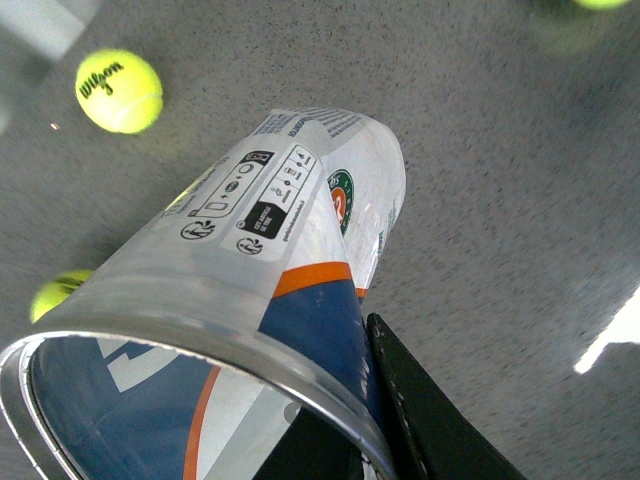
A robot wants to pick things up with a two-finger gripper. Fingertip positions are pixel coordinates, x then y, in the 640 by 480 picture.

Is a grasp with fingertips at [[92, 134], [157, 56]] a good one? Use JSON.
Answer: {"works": true}

